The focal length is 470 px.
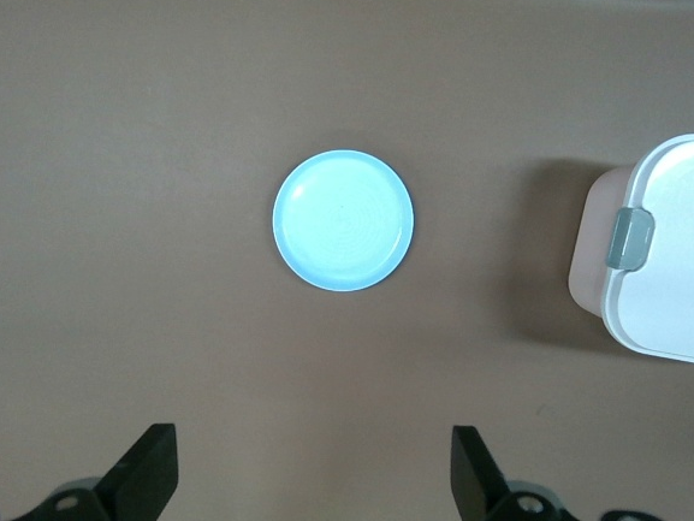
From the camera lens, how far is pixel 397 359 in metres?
0.658

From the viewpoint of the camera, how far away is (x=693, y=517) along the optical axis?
694mm

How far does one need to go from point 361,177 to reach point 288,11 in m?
0.232

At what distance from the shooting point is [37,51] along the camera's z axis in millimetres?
604

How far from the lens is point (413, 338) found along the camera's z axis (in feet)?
2.149

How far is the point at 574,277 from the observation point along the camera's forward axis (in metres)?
0.625

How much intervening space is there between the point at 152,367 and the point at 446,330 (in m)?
0.420

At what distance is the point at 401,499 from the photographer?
0.681m

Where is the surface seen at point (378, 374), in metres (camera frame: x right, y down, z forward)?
(0.044, 0.163, 0.659)

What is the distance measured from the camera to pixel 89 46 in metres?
0.605

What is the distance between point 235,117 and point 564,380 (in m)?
0.589

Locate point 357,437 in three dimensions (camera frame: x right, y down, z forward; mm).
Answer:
(16, 257, 668)

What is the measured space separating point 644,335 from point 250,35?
59.1 centimetres

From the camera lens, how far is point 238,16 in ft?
1.986

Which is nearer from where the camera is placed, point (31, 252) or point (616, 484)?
point (31, 252)

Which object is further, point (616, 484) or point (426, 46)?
point (616, 484)

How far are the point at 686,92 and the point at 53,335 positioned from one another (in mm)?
925

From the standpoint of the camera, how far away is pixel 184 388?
2.150 ft

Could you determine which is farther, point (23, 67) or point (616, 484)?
point (616, 484)

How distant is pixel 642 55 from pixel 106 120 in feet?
2.339

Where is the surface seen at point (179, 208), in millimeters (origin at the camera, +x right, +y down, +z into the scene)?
(-226, -70, 629)
